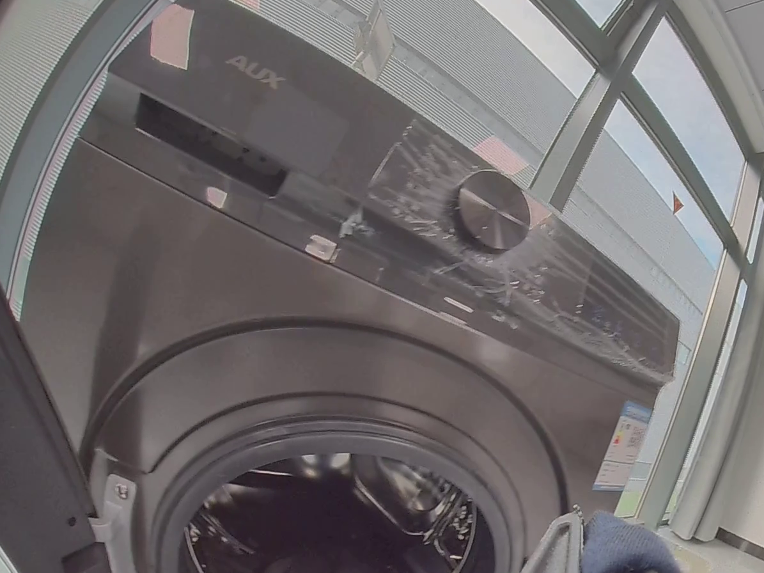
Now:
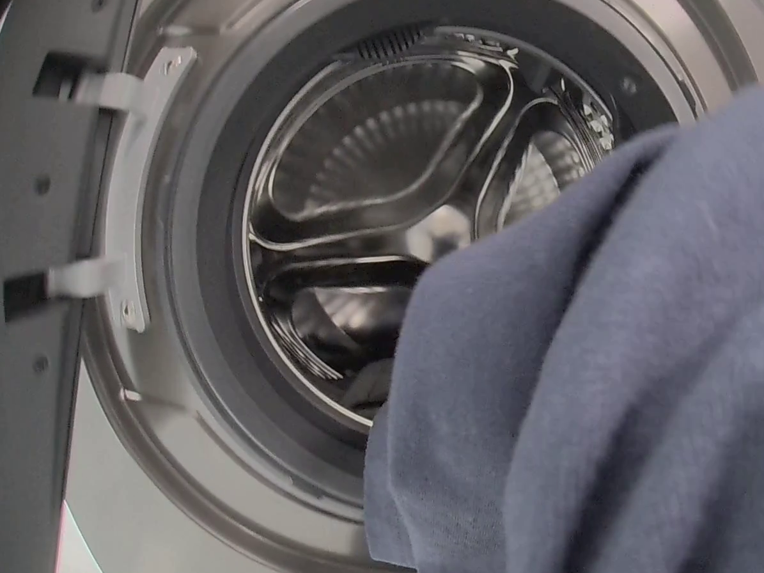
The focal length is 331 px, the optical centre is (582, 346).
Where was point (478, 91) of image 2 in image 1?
hidden
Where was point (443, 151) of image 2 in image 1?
hidden
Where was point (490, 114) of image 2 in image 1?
hidden
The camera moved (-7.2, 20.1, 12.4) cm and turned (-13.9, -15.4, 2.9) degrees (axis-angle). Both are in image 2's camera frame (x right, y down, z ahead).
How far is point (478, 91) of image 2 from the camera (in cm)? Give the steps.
Match in image 1: hidden, so can't triangulate
Depth by eye: about 35.5 cm
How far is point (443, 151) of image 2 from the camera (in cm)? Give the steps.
Match in image 1: hidden, so can't triangulate
Depth by eye: about 34.9 cm
